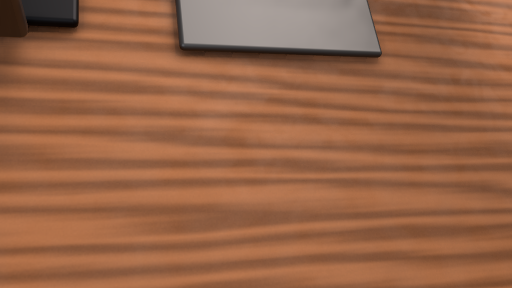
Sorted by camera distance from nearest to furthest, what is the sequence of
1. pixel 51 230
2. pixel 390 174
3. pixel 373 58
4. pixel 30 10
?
1. pixel 51 230
2. pixel 30 10
3. pixel 390 174
4. pixel 373 58

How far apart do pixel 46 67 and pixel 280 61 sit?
0.722 ft

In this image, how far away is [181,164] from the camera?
41.2 cm

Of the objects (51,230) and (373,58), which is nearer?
(51,230)

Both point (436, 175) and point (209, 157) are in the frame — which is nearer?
point (209, 157)

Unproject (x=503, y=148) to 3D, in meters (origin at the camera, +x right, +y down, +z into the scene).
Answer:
(0.269, 0.005, 0.516)

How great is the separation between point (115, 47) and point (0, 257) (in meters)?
0.204

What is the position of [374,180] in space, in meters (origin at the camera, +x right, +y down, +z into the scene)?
(0.114, 0.035, 0.457)

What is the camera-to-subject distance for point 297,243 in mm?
411

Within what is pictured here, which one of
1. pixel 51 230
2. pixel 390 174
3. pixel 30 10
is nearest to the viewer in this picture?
pixel 51 230

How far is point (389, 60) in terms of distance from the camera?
0.524m

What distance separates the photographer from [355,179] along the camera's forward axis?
1.482ft

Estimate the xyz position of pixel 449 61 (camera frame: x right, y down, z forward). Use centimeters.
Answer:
(22.3, -9.5, 54.8)

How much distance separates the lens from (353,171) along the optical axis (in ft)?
1.492

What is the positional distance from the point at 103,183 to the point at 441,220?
31.4 cm

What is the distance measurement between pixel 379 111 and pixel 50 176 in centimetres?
31.9

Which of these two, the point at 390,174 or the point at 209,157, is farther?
the point at 390,174

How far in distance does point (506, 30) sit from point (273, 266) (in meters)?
0.436

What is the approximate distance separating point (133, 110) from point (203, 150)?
7.1 cm

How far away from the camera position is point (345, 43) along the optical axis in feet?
1.654

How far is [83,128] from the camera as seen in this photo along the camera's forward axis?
402 mm

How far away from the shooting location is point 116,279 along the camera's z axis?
36.1cm

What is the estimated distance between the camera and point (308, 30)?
0.498 metres
